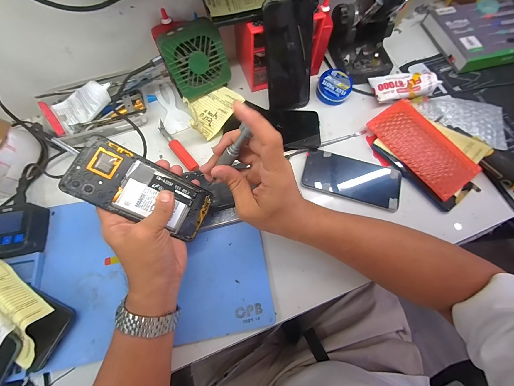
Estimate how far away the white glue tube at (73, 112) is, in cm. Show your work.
Edges: (38, 107), (110, 85)
Physical size across the line of sight ≈ 12.5 cm
Size in the image = √((110 − 38)² + (107 − 85)²) = 75 px
Focal length ≈ 230 px
Depth = focal length × physical size ÷ size in the image = 230 × 12.5 ÷ 75 = 38.3 cm
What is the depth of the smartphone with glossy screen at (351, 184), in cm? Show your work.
Edges: (304, 165), (400, 192)
Physical size across the line of sight ≈ 16.6 cm
Size in the image = √((400 − 304)² + (192 − 165)²) = 100 px
Depth = focal length × physical size ÷ size in the image = 230 × 16.6 ÷ 100 = 38.2 cm
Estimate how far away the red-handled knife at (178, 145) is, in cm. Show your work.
Edges: (159, 124), (197, 169)
Physical size across the line of sight ≈ 10.2 cm
Size in the image = √((197 − 159)² + (169 − 124)²) = 59 px
Depth = focal length × physical size ÷ size in the image = 230 × 10.2 ÷ 59 = 39.8 cm
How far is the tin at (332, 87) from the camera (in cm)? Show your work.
Edges: (316, 87), (352, 87)
Physical size across the line of sight ≈ 7.0 cm
Size in the image = 352 − 316 = 36 px
Depth = focal length × physical size ÷ size in the image = 230 × 7.0 ÷ 36 = 44.7 cm
